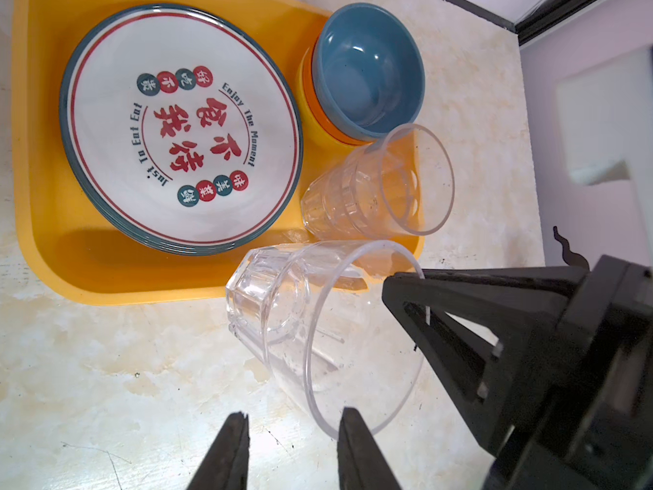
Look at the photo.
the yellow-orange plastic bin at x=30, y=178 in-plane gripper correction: Left: 6.3 inches / up: 1.2 inches
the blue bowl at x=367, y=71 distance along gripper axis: 12.5 inches
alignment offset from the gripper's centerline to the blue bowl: Right: 3.3 inches / up: 3.4 inches
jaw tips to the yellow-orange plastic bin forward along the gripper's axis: 5.5 inches
